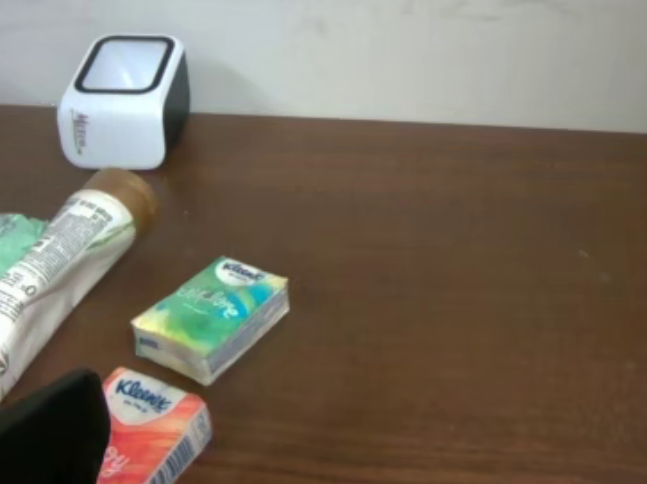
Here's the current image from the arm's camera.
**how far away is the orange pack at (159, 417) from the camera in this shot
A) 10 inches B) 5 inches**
A

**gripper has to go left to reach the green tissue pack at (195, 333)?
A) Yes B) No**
A

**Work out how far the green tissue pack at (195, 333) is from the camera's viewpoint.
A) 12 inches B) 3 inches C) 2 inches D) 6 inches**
A

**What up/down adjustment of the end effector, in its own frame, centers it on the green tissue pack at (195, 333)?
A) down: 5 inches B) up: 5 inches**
A

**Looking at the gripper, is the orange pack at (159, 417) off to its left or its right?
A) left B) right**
A

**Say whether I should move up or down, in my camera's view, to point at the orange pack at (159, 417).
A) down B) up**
A

